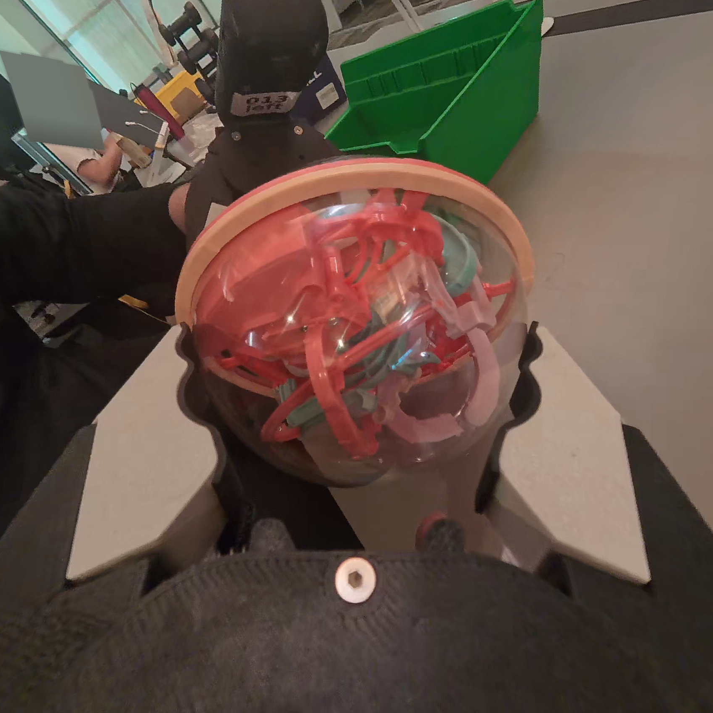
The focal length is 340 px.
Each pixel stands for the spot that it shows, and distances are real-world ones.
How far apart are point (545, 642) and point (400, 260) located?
0.096 m

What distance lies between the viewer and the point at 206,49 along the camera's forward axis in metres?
1.171

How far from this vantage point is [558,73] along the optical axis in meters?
0.384

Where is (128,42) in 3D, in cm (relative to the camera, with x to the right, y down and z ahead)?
(-263.0, -363.6, 382.8)

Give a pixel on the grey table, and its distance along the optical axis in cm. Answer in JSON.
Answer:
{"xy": [655, 204], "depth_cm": 24.2}

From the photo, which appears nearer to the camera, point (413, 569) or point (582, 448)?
point (413, 569)

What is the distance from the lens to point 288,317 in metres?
0.114

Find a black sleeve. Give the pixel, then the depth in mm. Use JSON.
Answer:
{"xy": [65, 248], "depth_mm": 355}

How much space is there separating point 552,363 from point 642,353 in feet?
0.478

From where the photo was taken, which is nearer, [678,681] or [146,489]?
[678,681]

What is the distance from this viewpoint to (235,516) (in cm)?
25.5

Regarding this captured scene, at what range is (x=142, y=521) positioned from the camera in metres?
0.062

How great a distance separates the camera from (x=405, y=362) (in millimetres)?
115

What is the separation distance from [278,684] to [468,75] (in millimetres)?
506

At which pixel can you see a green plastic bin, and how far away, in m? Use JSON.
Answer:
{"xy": [445, 90], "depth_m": 0.401}

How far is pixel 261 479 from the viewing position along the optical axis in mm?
276

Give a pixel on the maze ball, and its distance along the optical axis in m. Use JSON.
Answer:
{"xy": [349, 313], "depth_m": 0.111}

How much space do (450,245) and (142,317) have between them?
3.756 ft

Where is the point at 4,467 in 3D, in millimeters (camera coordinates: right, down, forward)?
(-268, 84, 265)

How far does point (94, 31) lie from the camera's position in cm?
366.2
